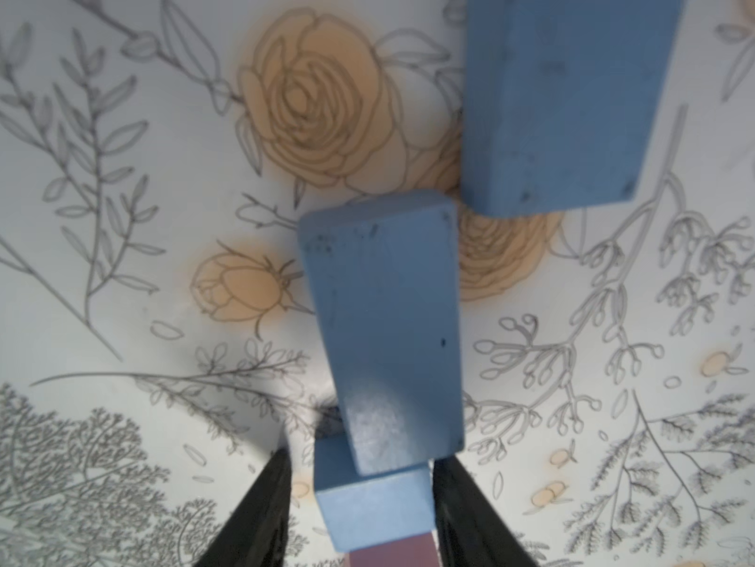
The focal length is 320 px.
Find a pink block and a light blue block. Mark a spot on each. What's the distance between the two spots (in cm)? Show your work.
Pink block: at (415, 548), depth ≈ 9.9 cm
Light blue block: at (380, 509), depth ≈ 8.6 cm
Gap across the image ≈ 2.3 cm
Depth gap = 9.9 - 8.6 = 1.3 cm
Straight-line distance = √(gap across the image² + depth gap²) = √(2.3² + 1.3²) = 2.6 cm
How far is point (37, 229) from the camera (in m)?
0.063
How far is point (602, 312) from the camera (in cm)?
8.7
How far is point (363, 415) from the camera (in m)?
0.072
